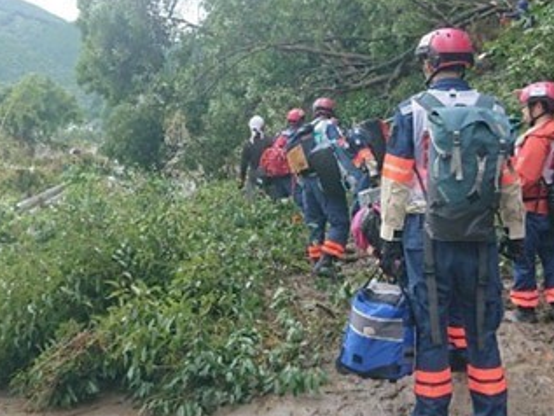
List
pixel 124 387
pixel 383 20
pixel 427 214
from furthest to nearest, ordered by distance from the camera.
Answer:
pixel 383 20 → pixel 124 387 → pixel 427 214

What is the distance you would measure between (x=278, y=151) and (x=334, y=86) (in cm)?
351

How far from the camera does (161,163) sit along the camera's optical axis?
15.1 m

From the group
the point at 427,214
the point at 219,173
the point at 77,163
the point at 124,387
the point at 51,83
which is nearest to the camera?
the point at 427,214

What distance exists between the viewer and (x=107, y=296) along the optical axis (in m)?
4.46

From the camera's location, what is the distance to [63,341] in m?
3.87

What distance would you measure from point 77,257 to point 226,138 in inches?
328

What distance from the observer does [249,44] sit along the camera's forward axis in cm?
1236

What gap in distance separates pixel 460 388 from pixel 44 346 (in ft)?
8.40

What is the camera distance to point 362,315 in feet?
11.0

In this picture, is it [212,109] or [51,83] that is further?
[51,83]

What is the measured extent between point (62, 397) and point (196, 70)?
33.2 ft

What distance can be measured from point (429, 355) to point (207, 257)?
221 centimetres

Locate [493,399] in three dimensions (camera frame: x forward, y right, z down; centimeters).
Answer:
(318, 104, 92)

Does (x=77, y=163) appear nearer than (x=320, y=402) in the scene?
No

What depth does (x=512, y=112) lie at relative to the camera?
7133mm

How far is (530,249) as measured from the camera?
4.82 meters

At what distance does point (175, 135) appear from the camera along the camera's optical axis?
46.6ft

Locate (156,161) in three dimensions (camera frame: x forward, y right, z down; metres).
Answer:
(15.15, -2.88, -1.11)

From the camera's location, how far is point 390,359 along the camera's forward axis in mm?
3313

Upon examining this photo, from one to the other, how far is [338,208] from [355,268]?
648 millimetres

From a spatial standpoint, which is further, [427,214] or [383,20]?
[383,20]

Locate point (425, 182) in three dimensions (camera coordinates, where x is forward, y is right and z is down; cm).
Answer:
(325, 74, -13)
